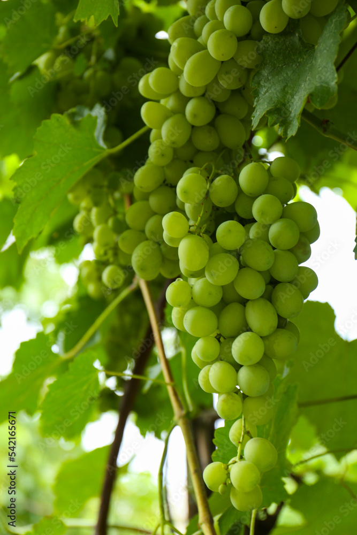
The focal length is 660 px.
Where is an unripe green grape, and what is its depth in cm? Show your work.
Position in the image: (147, 260)
Opposite edges: (146, 280), (147, 239)
Size in pixels = √((147 − 146)² + (280 − 239)²) = 41 px
Actual size ≈ 1.9 cm
Depth = focal length × actual size / size in pixels = 660 × 1.9 / 41 = 30.6 cm
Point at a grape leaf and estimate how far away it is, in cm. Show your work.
Position in the image: (53, 170)
Opposite edges: (17, 247), (87, 115)
Size in pixels = √((87 − 17)² + (247 − 115)²) = 149 px
Actual size ≈ 7.9 cm
Depth = focal length × actual size / size in pixels = 660 × 7.9 / 149 = 35.0 cm
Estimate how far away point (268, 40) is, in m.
0.275
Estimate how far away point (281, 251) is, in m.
0.264
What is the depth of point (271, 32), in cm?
27.2
